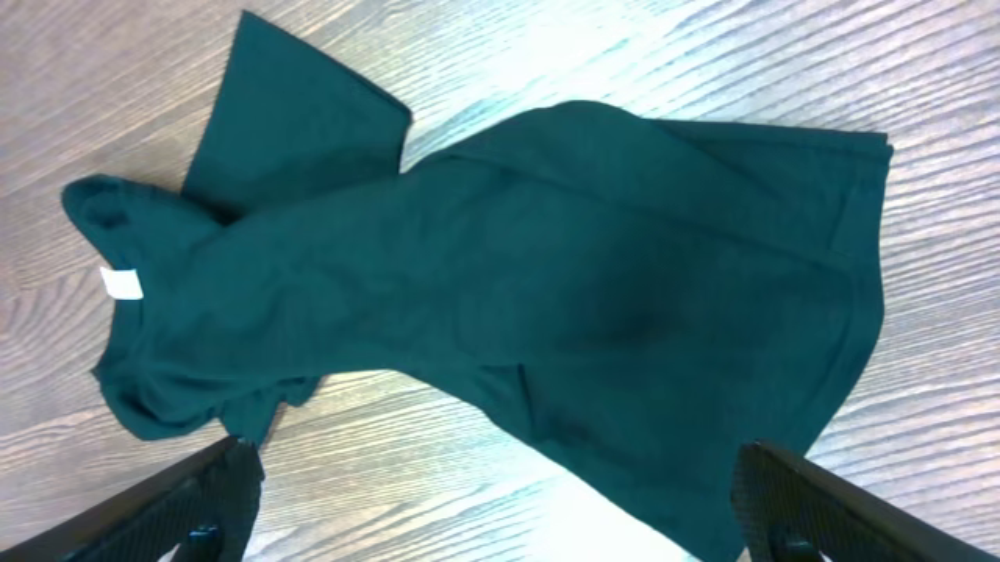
How far off is the dark fabric located at column 605, row 270 from the hand's fingertips?
Answer:
~280 mm
